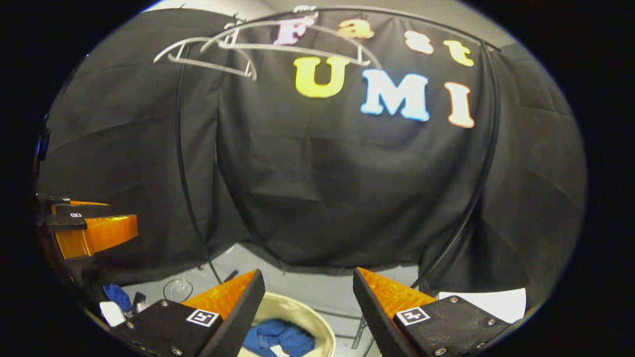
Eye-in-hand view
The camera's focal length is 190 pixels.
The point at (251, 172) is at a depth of 1001 mm.
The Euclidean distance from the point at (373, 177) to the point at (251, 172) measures 650 mm.
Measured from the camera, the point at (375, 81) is 776 mm away.
